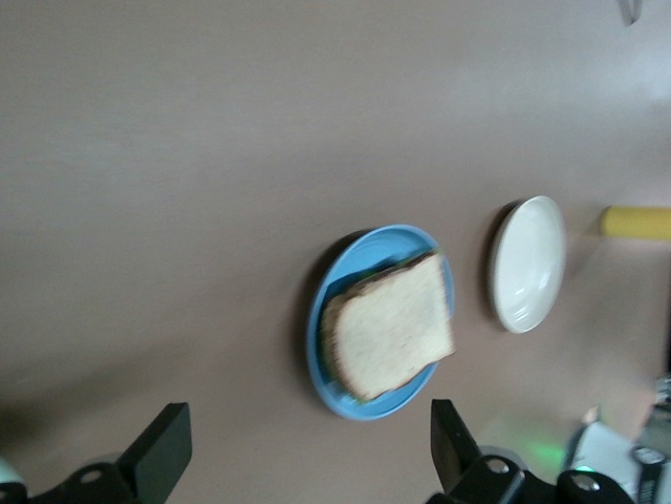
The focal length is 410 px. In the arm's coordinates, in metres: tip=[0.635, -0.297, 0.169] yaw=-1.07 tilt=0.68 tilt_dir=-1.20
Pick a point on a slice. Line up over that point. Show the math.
Slice: at (385, 328)
Spot straight below the gripper: (175, 310)
Offset right in the picture ≈ 0.174 m
Offset up in the picture ≈ -0.043 m
Picture right, in the arm's axes = (cos(yaw), sin(yaw)) = (cos(-1.07), sin(-1.07)) = (0.480, -0.877)
Picture up, in the arm's axes = (-sin(yaw), cos(yaw)) = (0.877, 0.480)
Move = offset right · picture right + offset up · picture up = 0.174 · (0.480, -0.877) + (-0.043) · (0.877, 0.480) = (0.046, -0.173) m
Target = tip + move = (0.635, -0.297) + (0.046, -0.173) = (0.681, -0.470) m
Distance to move = √(0.046² + (-0.173)²) = 0.179 m
Lined up before the move (within 0.02 m)? 0.179 ≥ 0.02, so no
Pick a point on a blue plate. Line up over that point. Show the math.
Blue plate: at (383, 247)
Spot straight below the gripper: (175, 310)
Offset right in the picture ≈ 0.210 m
Offset up in the picture ≈ 0.026 m
Picture right, in the arm's axes = (cos(yaw), sin(yaw)) = (cos(-1.07), sin(-1.07)) = (0.480, -0.877)
Picture up, in the arm's axes = (-sin(yaw), cos(yaw)) = (0.877, 0.480)
Move = offset right · picture right + offset up · picture up = 0.210 · (0.480, -0.877) + 0.026 · (0.877, 0.480) = (0.124, -0.172) m
Target = tip + move = (0.635, -0.297) + (0.124, -0.172) = (0.759, -0.469) m
Distance to move = √(0.124² + (-0.172)²) = 0.212 m
Lined up before the move (within 0.02 m)? 0.212 ≥ 0.02, so no
